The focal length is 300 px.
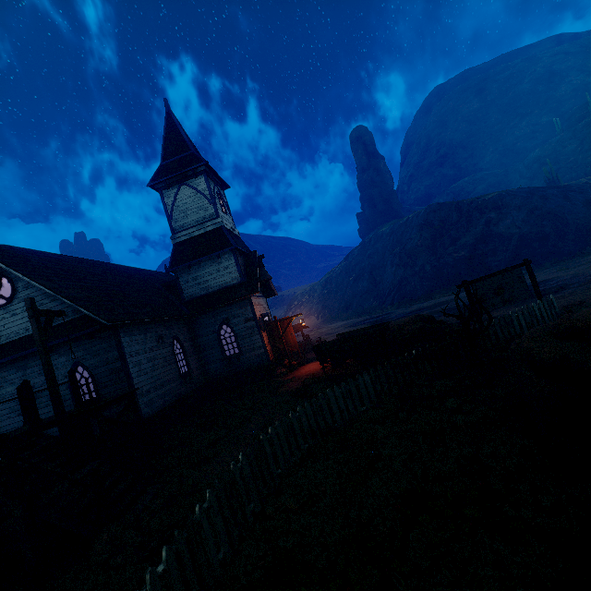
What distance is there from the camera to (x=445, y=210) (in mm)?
43406

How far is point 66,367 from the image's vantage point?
39.4ft

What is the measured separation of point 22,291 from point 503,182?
3388 inches

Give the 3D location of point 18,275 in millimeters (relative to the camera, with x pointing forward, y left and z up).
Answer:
(11453, 10755, 770)

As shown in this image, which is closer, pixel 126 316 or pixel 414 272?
pixel 126 316

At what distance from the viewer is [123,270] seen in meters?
19.9

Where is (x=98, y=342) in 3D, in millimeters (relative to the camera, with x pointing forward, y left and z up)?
(11852, 7907, -1870)

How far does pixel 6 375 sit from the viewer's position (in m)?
12.4

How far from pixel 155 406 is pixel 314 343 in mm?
16328

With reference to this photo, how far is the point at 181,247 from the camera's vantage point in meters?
18.1

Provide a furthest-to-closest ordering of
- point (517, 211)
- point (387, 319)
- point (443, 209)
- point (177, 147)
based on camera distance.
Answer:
1. point (443, 209)
2. point (517, 211)
3. point (387, 319)
4. point (177, 147)

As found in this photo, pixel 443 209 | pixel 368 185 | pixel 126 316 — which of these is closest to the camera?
pixel 126 316

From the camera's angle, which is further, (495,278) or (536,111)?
(536,111)

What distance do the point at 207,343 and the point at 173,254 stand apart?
581cm

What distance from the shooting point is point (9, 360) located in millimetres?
12344

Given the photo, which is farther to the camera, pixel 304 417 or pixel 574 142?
pixel 574 142

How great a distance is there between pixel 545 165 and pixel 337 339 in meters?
70.4

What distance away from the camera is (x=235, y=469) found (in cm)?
503

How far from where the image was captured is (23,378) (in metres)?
12.3

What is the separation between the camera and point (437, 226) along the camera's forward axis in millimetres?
42688

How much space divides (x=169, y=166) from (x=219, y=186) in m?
3.29

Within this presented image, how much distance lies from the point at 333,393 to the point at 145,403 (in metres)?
8.63

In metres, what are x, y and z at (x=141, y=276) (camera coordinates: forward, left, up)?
(20.66, 10.75, 1.32)
